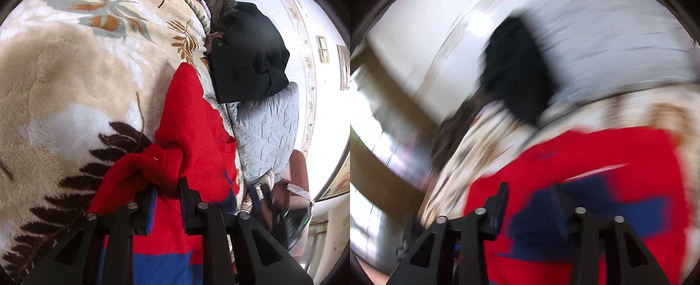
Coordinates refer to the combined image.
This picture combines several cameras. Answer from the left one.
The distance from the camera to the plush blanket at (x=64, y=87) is 5.7cm.
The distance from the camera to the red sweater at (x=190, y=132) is 12.2cm.
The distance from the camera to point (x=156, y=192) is 9.4cm.
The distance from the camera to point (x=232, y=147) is 33.6cm.
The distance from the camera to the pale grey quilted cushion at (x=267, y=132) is 42.8cm.
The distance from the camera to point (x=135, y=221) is 6.5cm.
